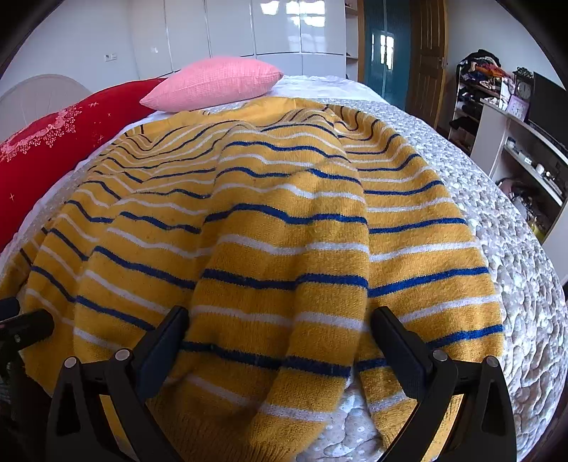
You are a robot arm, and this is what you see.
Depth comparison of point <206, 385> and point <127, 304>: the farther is point <127, 304>.
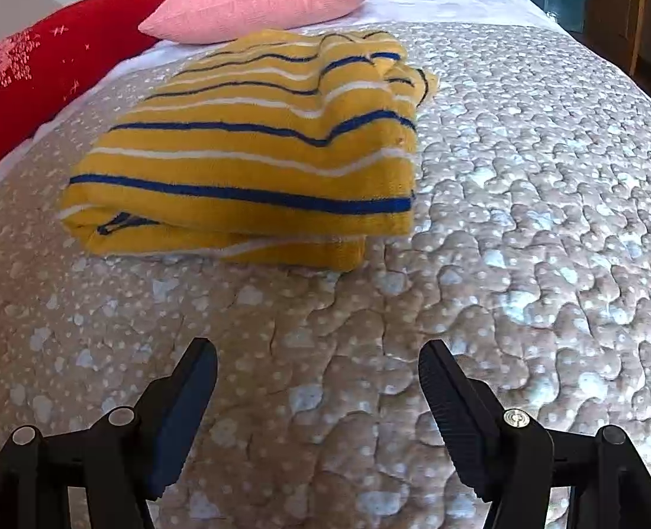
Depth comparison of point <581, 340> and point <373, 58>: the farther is point <373, 58>.
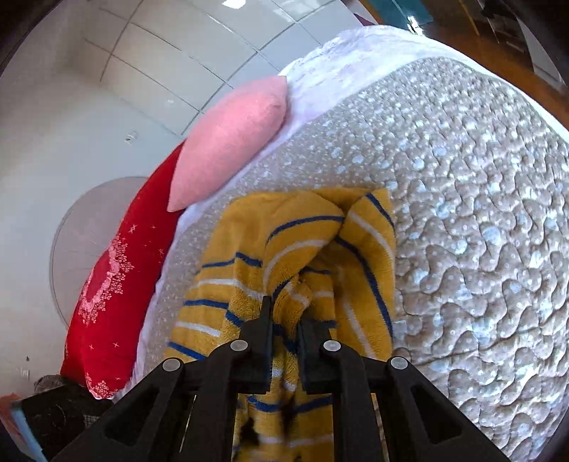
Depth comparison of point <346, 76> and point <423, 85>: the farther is point <346, 76>.
